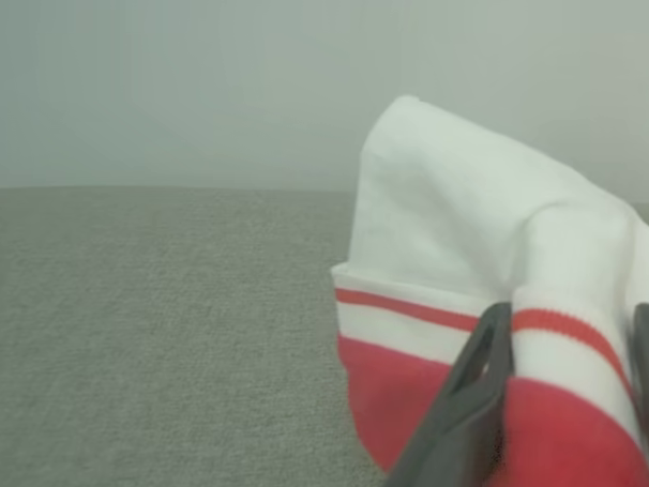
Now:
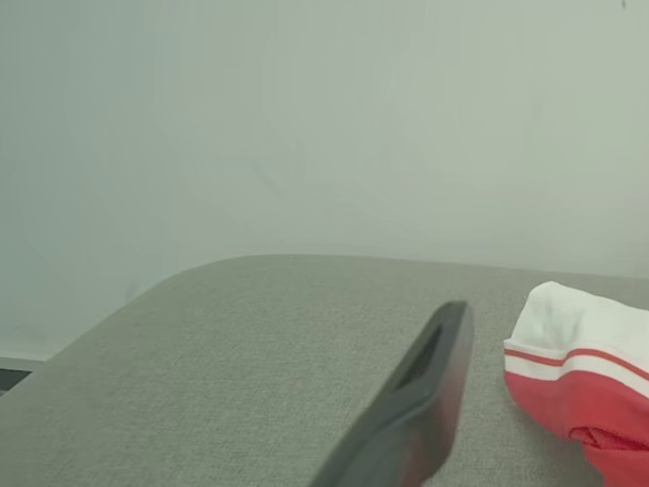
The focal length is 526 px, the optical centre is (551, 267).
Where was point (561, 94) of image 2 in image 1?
out of view
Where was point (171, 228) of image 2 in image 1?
out of view
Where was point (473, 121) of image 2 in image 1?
out of view
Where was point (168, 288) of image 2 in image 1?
out of view
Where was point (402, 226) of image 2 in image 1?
[200, 127]
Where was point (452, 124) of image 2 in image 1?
out of view
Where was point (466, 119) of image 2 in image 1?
out of view
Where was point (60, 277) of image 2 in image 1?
out of view
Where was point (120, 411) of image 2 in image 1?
out of view
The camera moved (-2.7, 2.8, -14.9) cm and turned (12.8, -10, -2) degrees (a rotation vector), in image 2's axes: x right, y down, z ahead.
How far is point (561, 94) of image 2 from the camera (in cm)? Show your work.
Match in image 1: out of view, so can't triangulate
Depth by eye ≈ 58.1 cm
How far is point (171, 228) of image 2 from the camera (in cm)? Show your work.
Match in image 1: out of view, so can't triangulate
Depth by eye ≈ 63.1 cm
